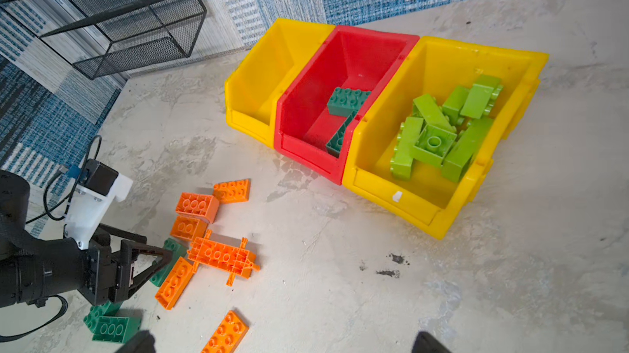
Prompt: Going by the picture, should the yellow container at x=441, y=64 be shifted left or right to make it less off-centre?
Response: left

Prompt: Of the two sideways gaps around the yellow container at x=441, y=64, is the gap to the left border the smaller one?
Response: no

